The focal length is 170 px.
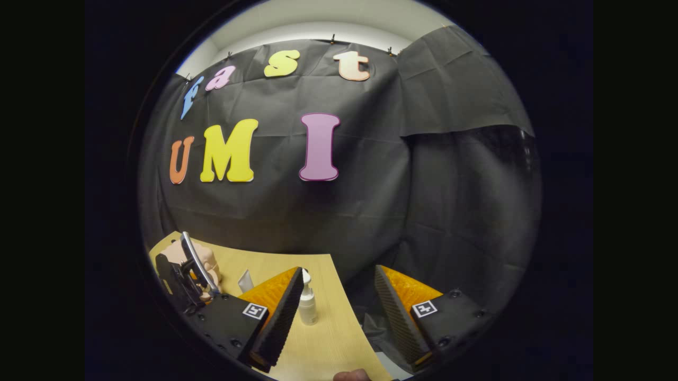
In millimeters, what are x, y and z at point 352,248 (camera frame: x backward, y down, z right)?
(-838, 235, 81)

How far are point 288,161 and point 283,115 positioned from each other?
0.816 ft

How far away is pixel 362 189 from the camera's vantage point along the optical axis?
2.567ft

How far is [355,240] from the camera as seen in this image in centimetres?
82.9

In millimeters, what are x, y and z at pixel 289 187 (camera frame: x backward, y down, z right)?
(-726, -95, -200)

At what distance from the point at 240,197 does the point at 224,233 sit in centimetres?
23.2

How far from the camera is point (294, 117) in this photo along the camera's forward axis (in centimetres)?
66.2

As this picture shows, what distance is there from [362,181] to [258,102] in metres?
0.662

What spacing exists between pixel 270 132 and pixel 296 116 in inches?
5.49

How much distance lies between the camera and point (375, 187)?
2.597 feet

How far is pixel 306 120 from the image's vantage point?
2.179 feet

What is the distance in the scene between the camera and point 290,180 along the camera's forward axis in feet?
2.359

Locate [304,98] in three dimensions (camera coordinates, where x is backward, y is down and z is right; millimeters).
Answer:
(-645, -562, -144)

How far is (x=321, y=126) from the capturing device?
0.681 metres

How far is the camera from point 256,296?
88mm

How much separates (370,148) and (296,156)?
332 millimetres

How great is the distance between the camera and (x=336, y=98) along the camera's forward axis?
0.662m

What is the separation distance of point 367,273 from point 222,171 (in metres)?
0.959
